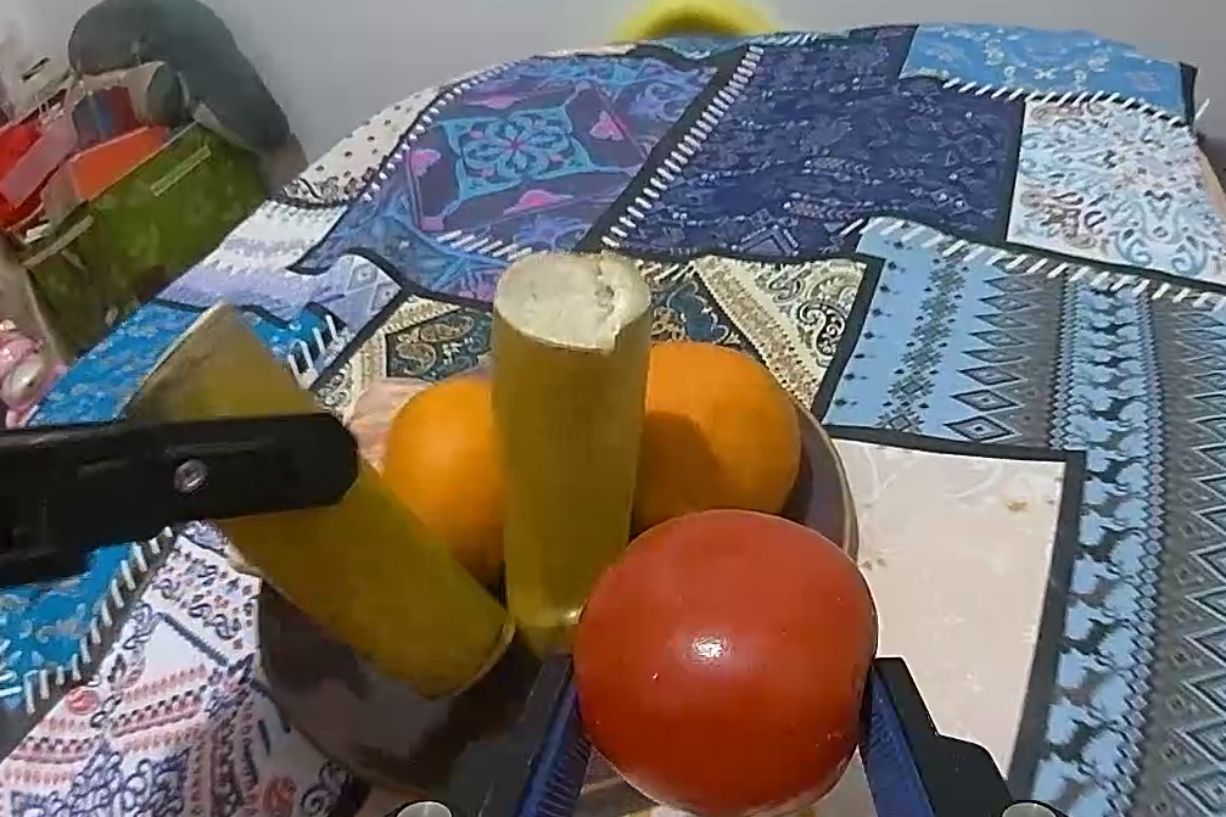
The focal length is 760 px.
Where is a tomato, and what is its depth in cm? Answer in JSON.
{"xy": [723, 660], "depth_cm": 10.0}
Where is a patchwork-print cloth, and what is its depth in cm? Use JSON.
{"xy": [984, 202], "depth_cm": 34.1}
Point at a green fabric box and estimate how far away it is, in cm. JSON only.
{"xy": [130, 225], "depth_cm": 103.5}
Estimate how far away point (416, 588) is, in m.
0.163
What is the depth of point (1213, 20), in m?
0.871
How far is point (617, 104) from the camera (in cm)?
47.0
